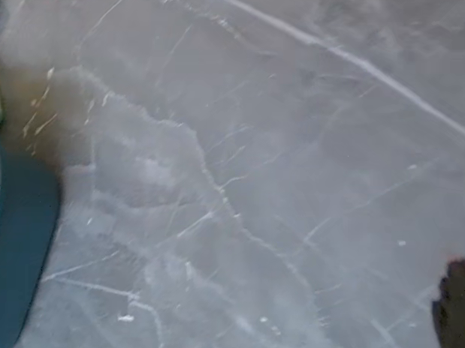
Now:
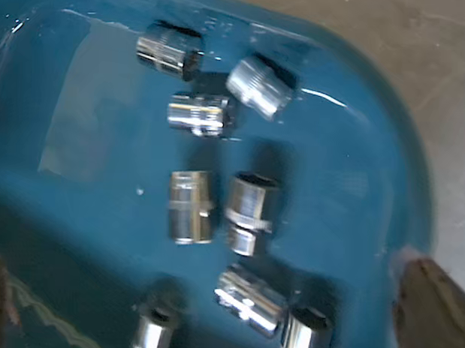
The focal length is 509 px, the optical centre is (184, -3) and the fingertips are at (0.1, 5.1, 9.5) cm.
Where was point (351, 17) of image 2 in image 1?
[275, 86]
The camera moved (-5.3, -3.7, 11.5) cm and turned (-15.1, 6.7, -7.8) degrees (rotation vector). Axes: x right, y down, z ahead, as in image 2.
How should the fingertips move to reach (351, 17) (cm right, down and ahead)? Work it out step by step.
Same point in image 1: (275, 86)
Lens distortion: small
With the camera's turn undone = (275, 86) rotated by (15.1, -6.7, 7.8) degrees = (210, -42)
Shift in x = 210 - 351 = -141 px
Pixels from centre = 210 - 184 = 26 px
Depth = (focal length * move right - pixels from centre * move ahead) / shift = (509 * (-5.3) - 26 * 11.5) / (-141) = (-2697.7 - 299) / (-141) = -2996.7 / (-141) = 21.3 cm
Right of the camera = (x - centre x) * depth / focal length = (351 - 184) * 21.3 / 509 = 7.0 cm
Down from the camera = (y - centre y) * depth / focal length = (17 - (-3)) * 21.3 / 509 = 0.8 cm
Offset = (right, down, depth) - fingertips = (7.0, 0.8, 21.3) - (0.1, 5.1, 9.5) = (6.9, -4.3, 11.8) cm
If I closed now, would that point be between the fingertips? no
